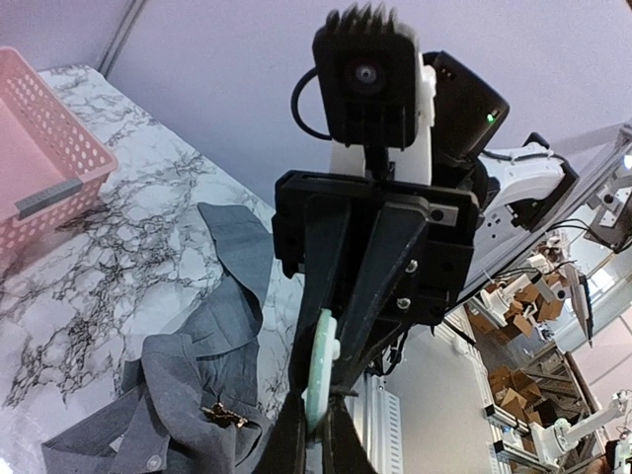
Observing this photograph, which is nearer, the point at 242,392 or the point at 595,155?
the point at 242,392

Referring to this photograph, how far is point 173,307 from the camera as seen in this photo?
1.177ft

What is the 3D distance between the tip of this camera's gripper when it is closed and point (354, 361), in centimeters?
1.9

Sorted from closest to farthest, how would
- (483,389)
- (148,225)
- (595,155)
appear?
(148,225) → (595,155) → (483,389)

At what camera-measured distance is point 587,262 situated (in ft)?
10.850

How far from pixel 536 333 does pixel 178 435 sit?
4.803 m

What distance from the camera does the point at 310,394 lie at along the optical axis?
3.10 inches

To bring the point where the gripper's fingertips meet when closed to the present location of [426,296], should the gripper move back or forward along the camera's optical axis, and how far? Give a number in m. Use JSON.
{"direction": "forward", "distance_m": 0.063}

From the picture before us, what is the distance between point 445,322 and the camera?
91.1cm

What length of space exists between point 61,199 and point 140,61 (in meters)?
0.517

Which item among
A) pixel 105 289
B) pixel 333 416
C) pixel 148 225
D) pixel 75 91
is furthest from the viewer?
pixel 75 91

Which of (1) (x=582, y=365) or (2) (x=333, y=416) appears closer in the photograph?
(2) (x=333, y=416)

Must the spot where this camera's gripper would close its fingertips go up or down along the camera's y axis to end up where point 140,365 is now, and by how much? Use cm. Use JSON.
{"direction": "down", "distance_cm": 6.6}

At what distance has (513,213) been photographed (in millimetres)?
432

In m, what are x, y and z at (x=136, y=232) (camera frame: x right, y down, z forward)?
(-0.227, 0.001, 0.392)

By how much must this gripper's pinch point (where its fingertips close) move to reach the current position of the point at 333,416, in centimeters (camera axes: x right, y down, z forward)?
(0.5, -0.6, -1.6)

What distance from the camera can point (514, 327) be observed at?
3.623m

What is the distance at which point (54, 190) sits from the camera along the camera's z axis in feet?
0.797

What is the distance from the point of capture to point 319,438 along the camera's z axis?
75 mm

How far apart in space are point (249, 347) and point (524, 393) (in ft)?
10.430

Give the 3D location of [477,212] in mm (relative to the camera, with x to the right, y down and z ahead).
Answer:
(75, -9, 142)

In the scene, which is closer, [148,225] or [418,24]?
[148,225]

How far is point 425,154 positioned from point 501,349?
14.416 ft

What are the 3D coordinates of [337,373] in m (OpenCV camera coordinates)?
(0.007, 0.043, 0.097)

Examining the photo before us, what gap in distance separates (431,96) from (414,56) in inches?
1.47

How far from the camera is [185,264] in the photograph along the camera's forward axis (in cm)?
41.6

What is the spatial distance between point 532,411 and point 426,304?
10.904 feet
